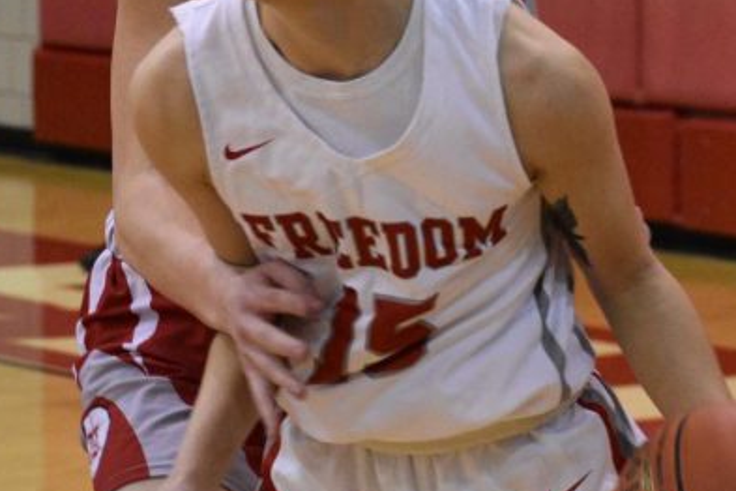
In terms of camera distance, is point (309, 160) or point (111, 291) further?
point (111, 291)

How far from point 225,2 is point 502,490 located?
505 mm

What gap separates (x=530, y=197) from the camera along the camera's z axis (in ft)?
16.5

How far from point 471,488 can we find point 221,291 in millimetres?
288

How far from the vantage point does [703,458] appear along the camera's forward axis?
469 cm

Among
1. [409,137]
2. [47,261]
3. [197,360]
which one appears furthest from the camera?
[47,261]

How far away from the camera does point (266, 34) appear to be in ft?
16.2

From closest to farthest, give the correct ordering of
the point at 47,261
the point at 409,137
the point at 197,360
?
the point at 409,137 → the point at 197,360 → the point at 47,261

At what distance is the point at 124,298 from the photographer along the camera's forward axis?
5.96 metres

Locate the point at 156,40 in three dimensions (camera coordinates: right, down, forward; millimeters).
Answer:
(-212, -205, 5567)

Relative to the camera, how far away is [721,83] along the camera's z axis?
16298 mm

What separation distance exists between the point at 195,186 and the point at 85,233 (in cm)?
1223

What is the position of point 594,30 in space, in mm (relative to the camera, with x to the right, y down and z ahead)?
(694, -657, 16987)

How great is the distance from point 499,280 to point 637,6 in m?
11.7

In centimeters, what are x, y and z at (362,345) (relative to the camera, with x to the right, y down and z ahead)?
(0, 9, 492)

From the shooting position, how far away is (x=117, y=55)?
5.60 meters

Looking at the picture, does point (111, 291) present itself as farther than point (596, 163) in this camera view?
Yes

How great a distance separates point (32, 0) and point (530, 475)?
16.6 metres

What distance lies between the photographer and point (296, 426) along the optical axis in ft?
16.8

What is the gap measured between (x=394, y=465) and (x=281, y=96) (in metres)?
0.37

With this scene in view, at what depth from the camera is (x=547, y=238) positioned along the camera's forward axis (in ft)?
16.9

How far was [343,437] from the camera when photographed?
16.4ft

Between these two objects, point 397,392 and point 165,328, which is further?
point 165,328
